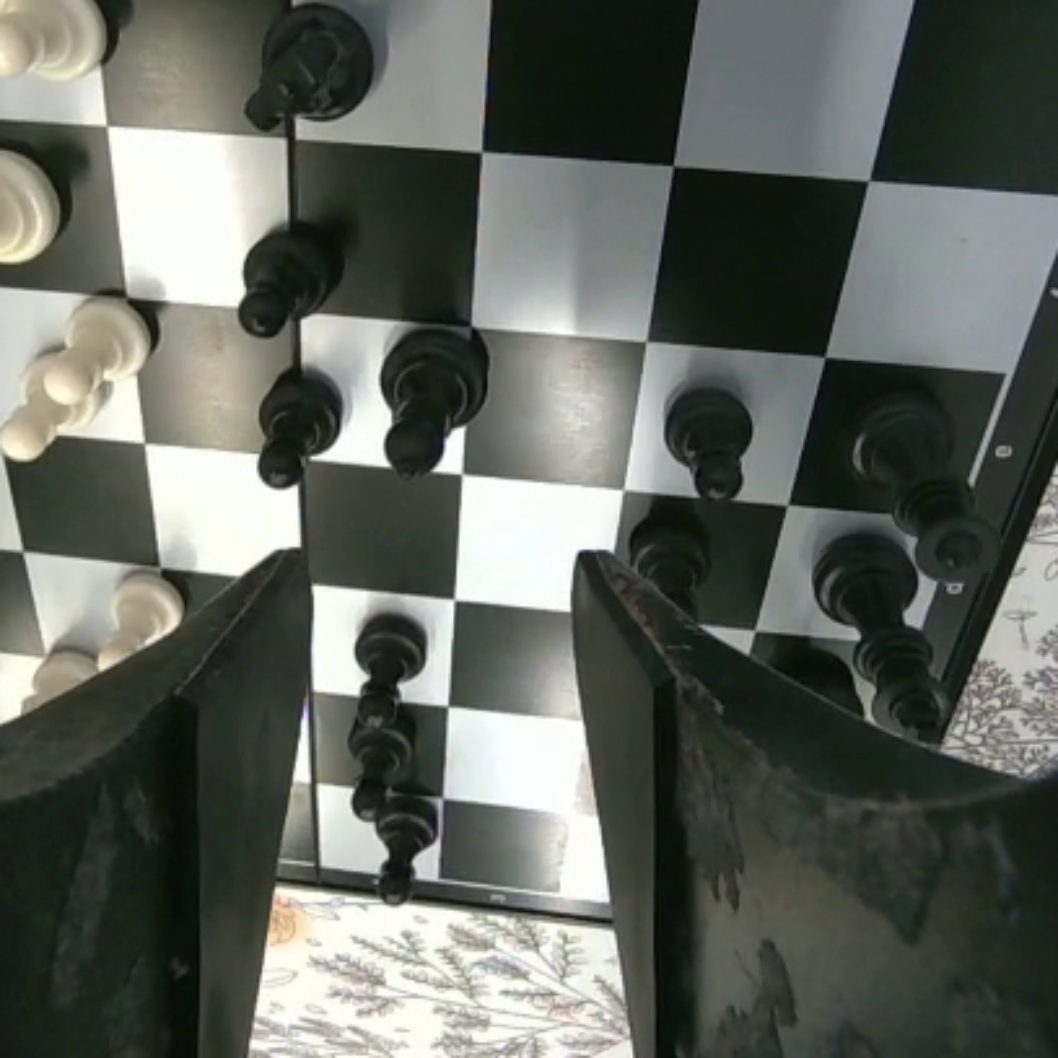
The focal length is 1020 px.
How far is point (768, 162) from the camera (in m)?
0.164
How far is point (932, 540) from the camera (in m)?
0.153
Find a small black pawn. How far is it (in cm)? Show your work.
Position in the image: (431, 382)
Endpoints: (387, 403), (483, 403)
Apparent size = 483 − 387 = 96 px
True size ≈ 1.8 cm
Depth = focal length × true size / apparent size = 1020 × 1.8 / 96 = 19.1 cm
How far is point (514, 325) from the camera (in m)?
0.184
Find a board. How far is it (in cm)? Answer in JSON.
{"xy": [755, 105], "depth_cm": 16.0}
